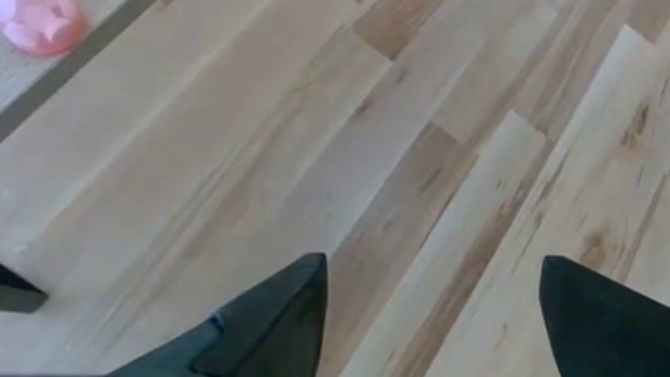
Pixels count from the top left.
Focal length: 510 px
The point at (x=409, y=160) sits 0.34 m from the camera.
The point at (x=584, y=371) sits 0.08 m from the camera.
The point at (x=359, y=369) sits 0.30 m from the camera.
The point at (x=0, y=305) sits 0.26 m from the camera.
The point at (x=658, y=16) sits 0.41 m from the camera.
